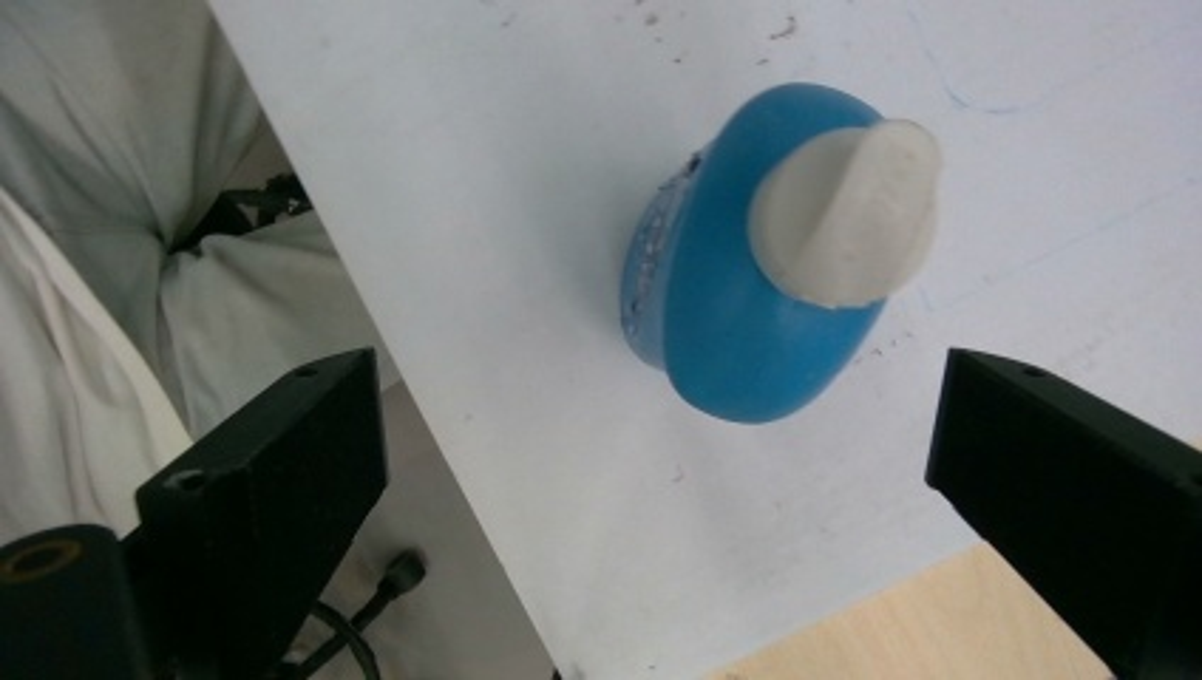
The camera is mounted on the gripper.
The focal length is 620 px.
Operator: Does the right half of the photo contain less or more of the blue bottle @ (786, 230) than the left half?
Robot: more
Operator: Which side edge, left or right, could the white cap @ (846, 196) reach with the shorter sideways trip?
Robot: right
